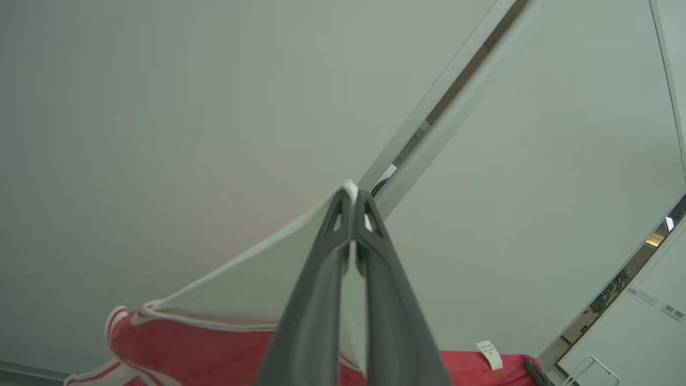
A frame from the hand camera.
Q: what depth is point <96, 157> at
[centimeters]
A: Somewhere near 31.2 centimeters.
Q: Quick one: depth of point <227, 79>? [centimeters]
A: 32.8 centimeters or so.
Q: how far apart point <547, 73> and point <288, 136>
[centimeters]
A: approx 49.2 centimeters
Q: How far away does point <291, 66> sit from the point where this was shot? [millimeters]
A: Approximately 346 millimeters.
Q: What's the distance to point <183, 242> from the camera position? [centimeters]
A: The camera is 37.7 centimeters from point <183, 242>.
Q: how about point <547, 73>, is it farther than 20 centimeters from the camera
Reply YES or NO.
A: YES
